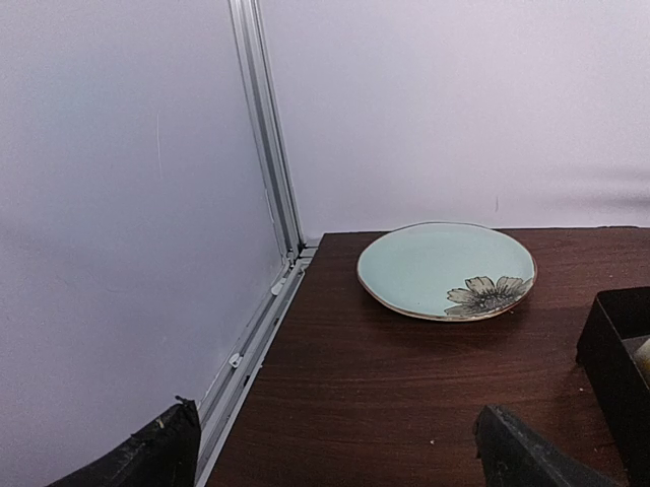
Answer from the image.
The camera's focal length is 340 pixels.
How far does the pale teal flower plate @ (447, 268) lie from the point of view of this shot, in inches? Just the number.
14.5
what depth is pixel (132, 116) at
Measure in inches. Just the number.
8.9
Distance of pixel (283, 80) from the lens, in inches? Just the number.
16.6
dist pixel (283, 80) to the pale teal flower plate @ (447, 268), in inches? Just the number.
12.7
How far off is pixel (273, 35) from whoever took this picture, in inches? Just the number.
15.5
